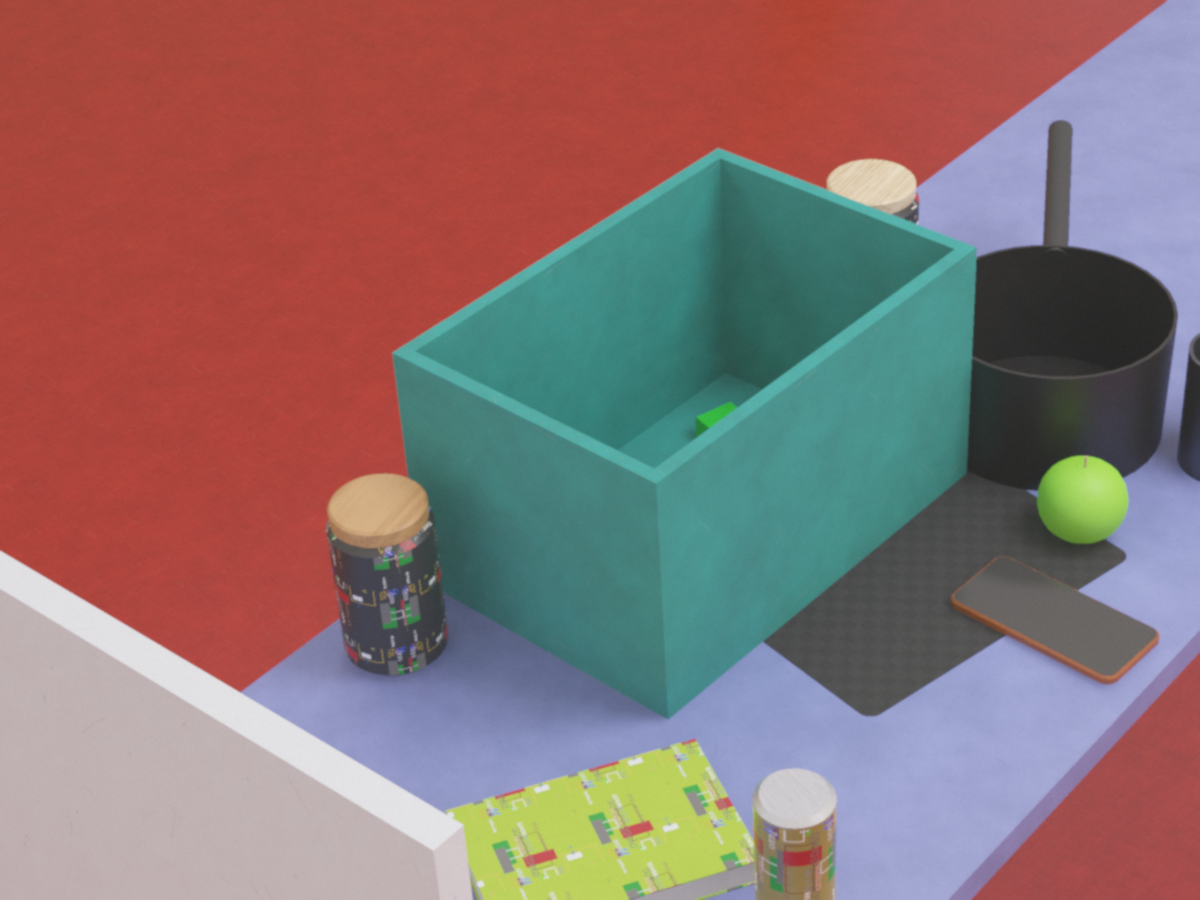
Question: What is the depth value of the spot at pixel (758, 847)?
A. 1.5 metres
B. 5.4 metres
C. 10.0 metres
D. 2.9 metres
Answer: A

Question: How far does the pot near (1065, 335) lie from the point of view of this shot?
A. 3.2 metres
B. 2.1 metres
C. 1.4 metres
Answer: B

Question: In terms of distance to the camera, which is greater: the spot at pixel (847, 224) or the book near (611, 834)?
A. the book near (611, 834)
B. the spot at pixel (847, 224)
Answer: B

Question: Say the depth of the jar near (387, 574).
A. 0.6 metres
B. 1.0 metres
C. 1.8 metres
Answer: C

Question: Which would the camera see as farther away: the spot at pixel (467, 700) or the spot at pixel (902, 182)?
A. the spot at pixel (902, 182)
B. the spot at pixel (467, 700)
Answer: A

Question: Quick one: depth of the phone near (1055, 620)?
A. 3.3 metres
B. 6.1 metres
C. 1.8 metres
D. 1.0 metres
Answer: C

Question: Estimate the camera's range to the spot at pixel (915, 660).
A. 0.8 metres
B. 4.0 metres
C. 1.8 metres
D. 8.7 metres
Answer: C

